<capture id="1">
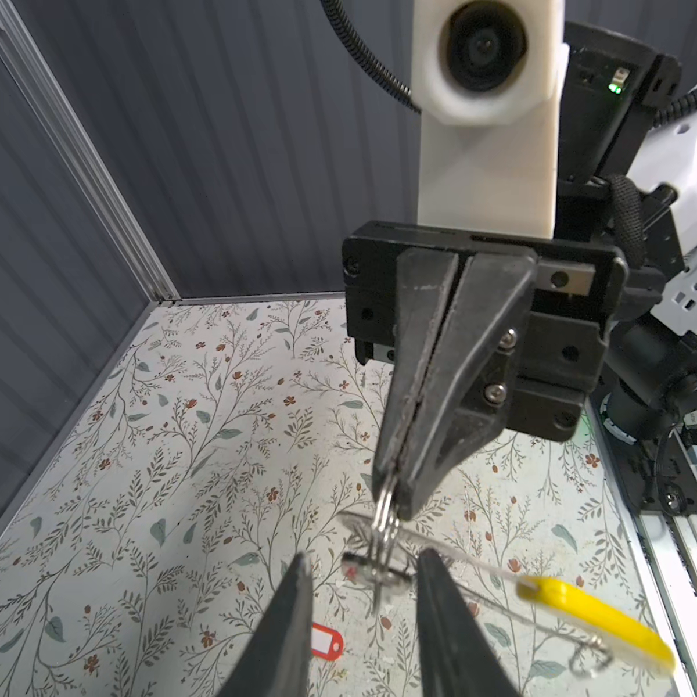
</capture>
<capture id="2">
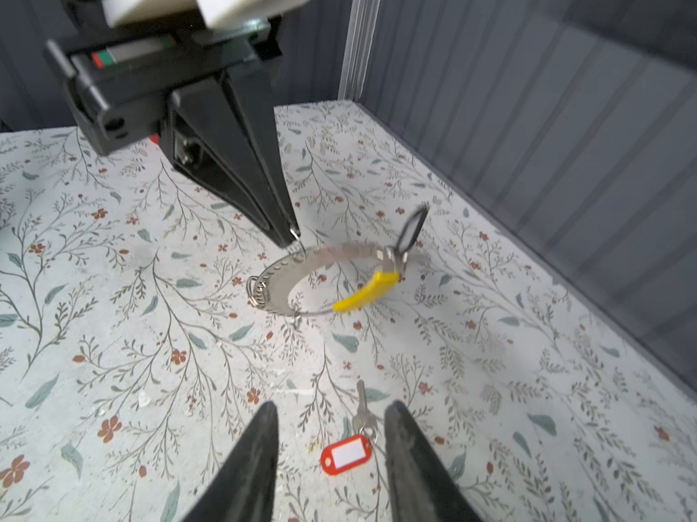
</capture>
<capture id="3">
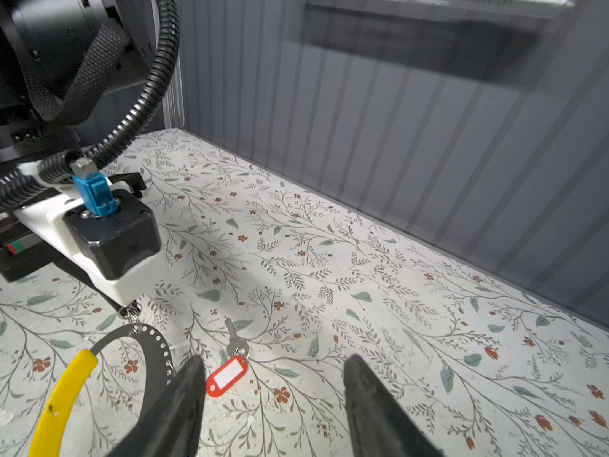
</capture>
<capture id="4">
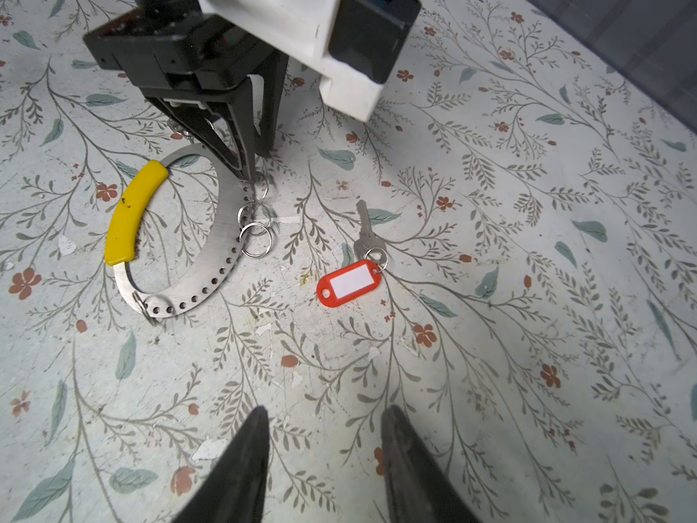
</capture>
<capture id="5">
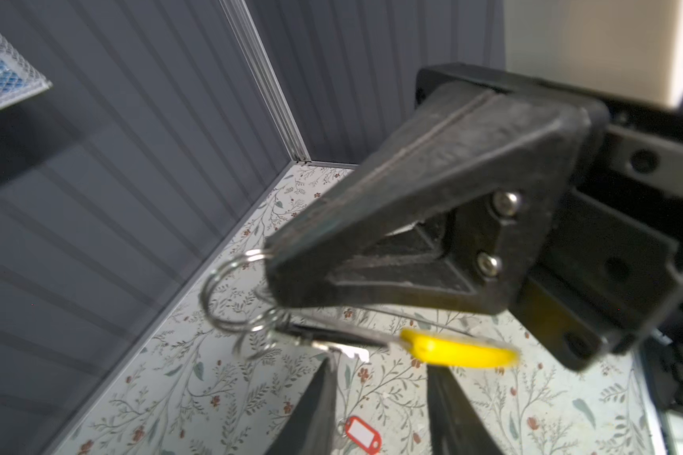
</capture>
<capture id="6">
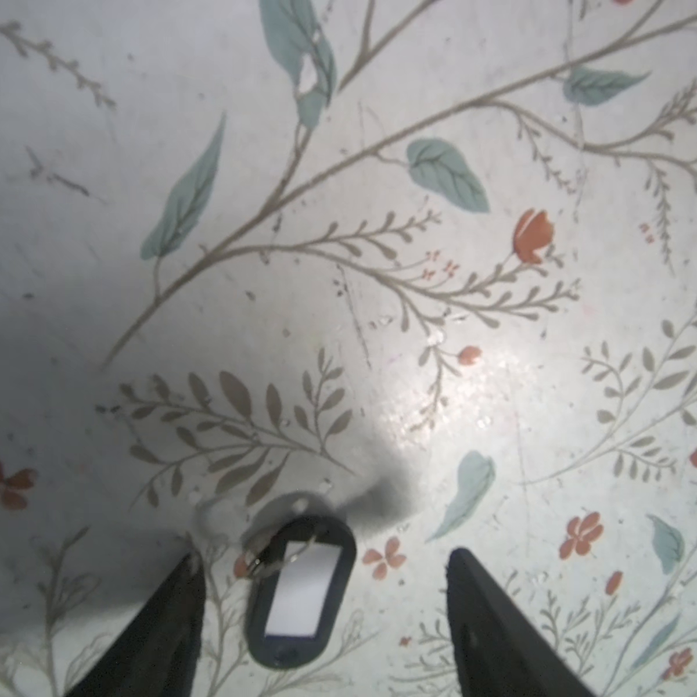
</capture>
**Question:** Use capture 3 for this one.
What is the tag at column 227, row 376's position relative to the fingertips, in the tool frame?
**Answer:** To get to the tag at column 227, row 376: 0.051 m to the left, 0.176 m down and 0.116 m forward.

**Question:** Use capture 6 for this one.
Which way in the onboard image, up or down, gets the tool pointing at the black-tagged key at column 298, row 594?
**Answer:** Direction: down.

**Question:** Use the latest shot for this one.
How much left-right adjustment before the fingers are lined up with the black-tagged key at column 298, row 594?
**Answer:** Close to 0.007 m to the left.

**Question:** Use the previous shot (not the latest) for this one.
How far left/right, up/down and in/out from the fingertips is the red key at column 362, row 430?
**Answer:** 0.020 m to the left, 0.273 m down and 0.120 m forward in the gripper frame.

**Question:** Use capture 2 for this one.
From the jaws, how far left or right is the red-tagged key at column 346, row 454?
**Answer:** Best guess: 0.013 m to the right.

